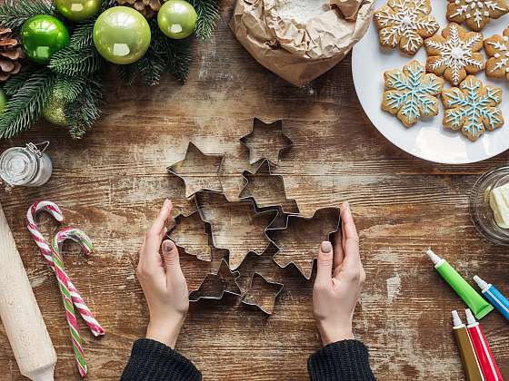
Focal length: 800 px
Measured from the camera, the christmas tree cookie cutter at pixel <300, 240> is 41.8 inches away.
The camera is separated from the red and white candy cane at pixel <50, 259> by 41.6 inches.
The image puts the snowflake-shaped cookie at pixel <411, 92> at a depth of 40.5 inches.
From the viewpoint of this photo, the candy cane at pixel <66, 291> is 41.4 inches away.
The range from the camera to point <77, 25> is 39.1 inches.
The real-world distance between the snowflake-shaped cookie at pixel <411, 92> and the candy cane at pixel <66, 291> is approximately 20.3 inches.
